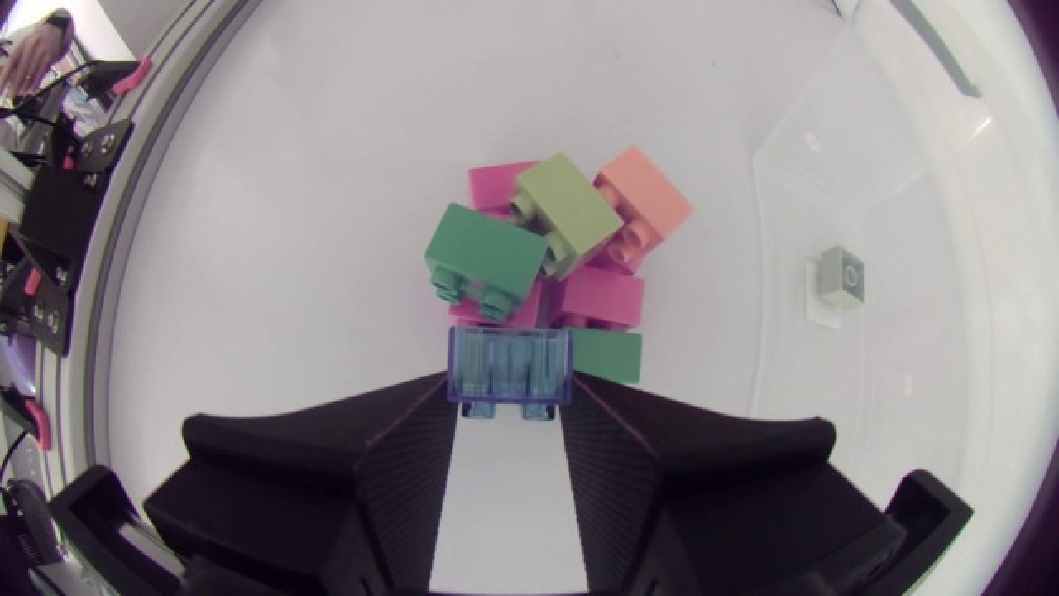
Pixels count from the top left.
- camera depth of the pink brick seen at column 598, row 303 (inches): 5
